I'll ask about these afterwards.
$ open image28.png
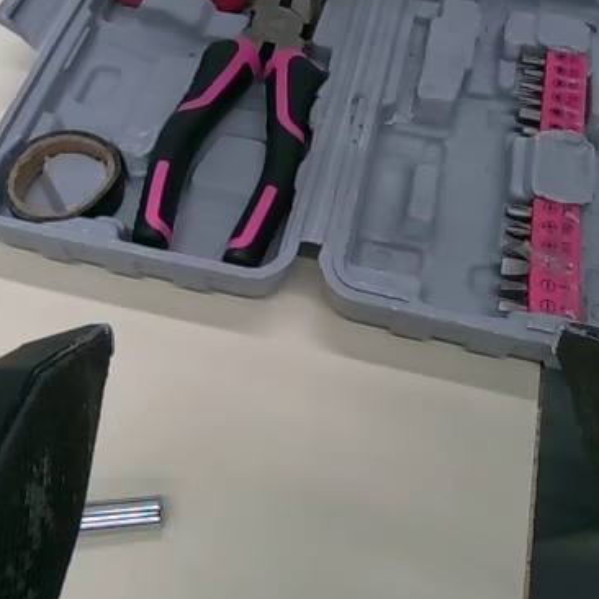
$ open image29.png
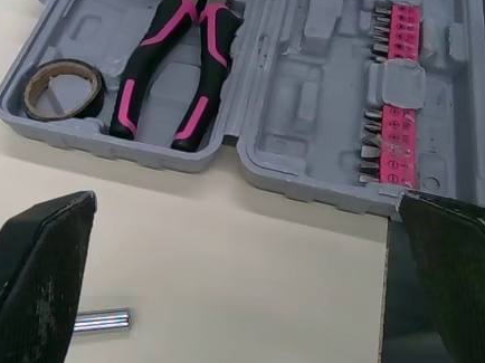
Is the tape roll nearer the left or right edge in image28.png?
left
